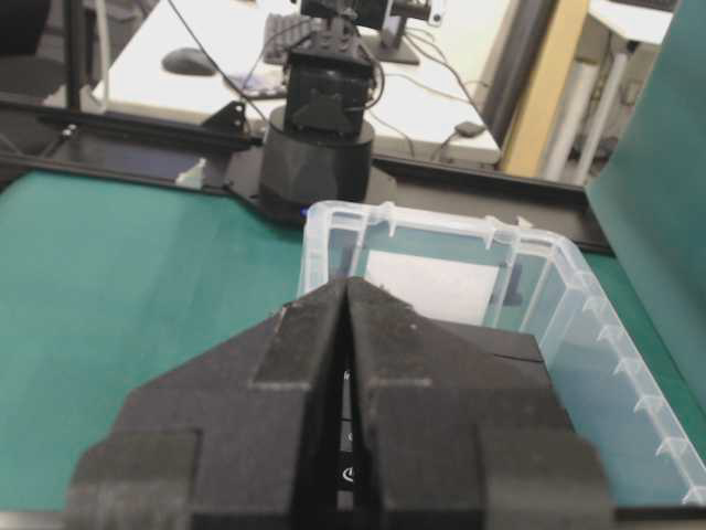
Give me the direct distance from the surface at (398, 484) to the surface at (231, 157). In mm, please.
Approx. 836 mm.
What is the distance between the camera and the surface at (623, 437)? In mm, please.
Approx. 387 mm.
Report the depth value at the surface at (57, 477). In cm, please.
Approx. 45.1 cm.
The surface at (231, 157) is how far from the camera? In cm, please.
Approx. 88.3 cm.
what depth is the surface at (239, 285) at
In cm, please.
Approx. 66.3 cm.
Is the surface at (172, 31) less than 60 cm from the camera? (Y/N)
N.
